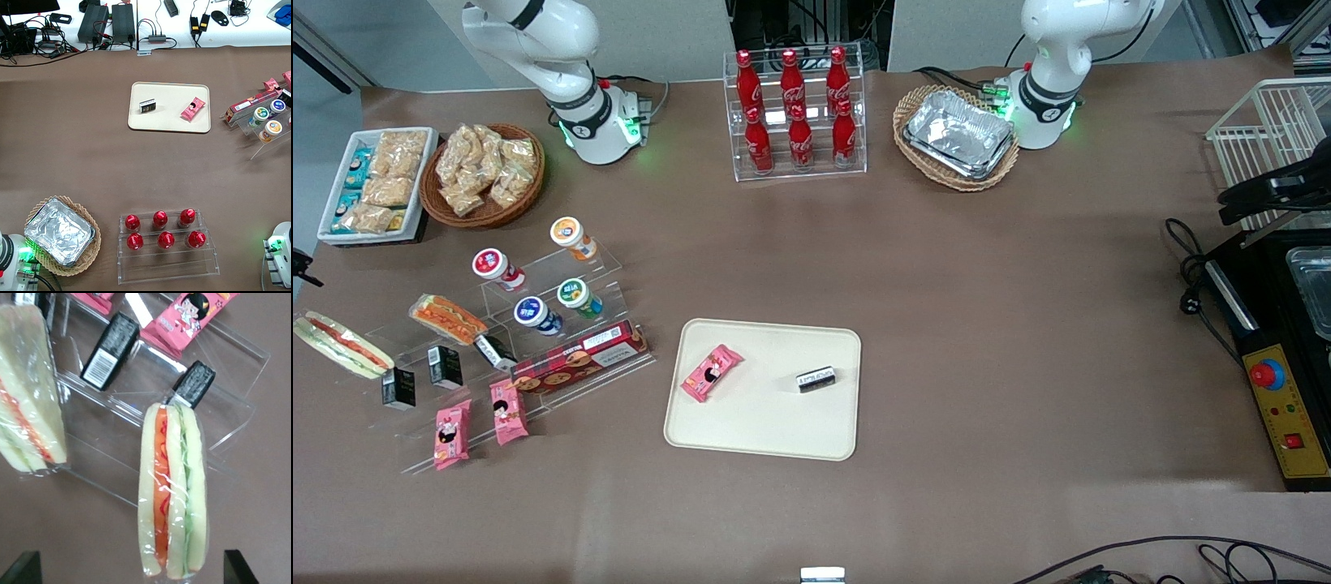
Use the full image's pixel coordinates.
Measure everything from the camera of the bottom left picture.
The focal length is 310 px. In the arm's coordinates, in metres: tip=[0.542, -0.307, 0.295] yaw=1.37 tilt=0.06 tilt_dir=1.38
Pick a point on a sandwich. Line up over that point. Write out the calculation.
Sandwich: pixel (172, 488)
Spot straight below the gripper: (136, 503)
Gap right in the image ≈ 0.028 m
Gap up in the image ≈ 0.011 m
Image right, in the arm's axes = (cos(yaw), sin(yaw)) = (cos(1.37), sin(1.37)) = (0.199, 0.980)
Image up, in the arm's axes = (-sin(yaw), cos(yaw)) = (-0.980, 0.199)
Move = gap right * image right + gap up * image up = 0.028 * (0.199, 0.980) + 0.011 * (-0.980, 0.199) = (-0.005, 0.030) m
Goal = tip + move = (0.542, -0.307) + (-0.005, 0.030) = (0.537, -0.277) m
Distance to move = sqrt((-0.005)^2 + 0.030^2) = 0.030 m
Lined up before moving (within 0.02 m)? 0.030 >= 0.02, so no
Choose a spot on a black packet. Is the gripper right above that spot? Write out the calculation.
Black packet: pixel (193, 385)
Spot straight below the gripper: (136, 503)
Gap right in the image ≈ 0.059 m
Gap up in the image ≈ 0.092 m
Image right, in the arm's axes = (cos(yaw), sin(yaw)) = (cos(1.37), sin(1.37)) = (0.199, 0.980)
Image up, in the arm's axes = (-sin(yaw), cos(yaw)) = (-0.980, 0.199)
Move = gap right * image right + gap up * image up = 0.059 * (0.199, 0.980) + 0.092 * (-0.980, 0.199) = (-0.078, 0.076) m
Goal = tip + move = (0.542, -0.307) + (-0.078, 0.076) = (0.464, -0.231) m
Distance to move = sqrt((-0.078)^2 + 0.076^2) = 0.109 m
Lined up (within 0.02 m)? 0.109 >= 0.02, so no
